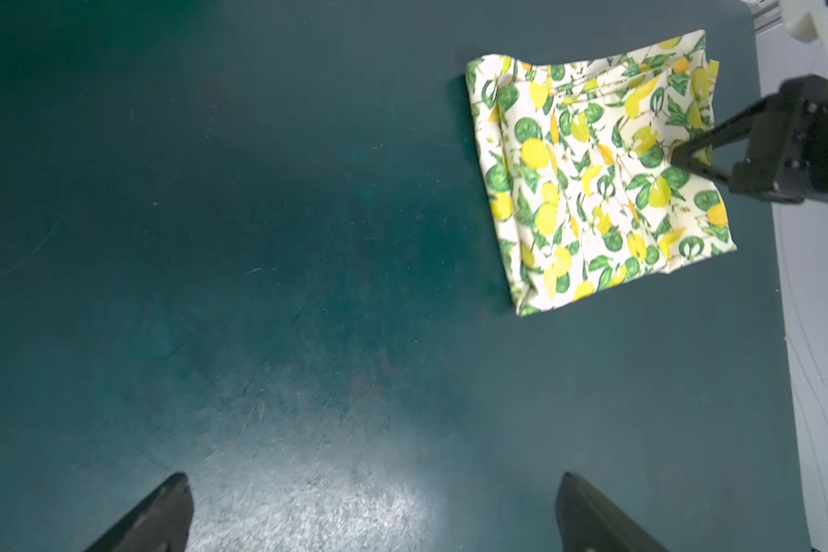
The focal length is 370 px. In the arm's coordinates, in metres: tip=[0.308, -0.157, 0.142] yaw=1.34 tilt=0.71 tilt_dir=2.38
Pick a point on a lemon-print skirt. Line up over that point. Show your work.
Lemon-print skirt: pixel (602, 218)
Spot straight below the gripper: (276, 413)
Error right in the image ≈ 0.273 m
Error up in the image ≈ 0.136 m
Image right, in the arm's axes = (cos(yaw), sin(yaw)) = (cos(1.34), sin(1.34)) = (0.229, 0.973)
Image up, in the arm's axes = (-sin(yaw), cos(yaw)) = (-0.973, 0.229)
Move = error right × image right + error up × image up = 0.273 × (0.229, 0.973) + 0.136 × (-0.973, 0.229) = (-0.070, 0.297) m
Target = tip + move = (0.308, -0.157) + (-0.070, 0.297) = (0.238, 0.140) m
Distance to move = √((-0.070)² + 0.297²) = 0.305 m
Lined up before moving (within 0.02 m)? 0.305 ≥ 0.02, so no
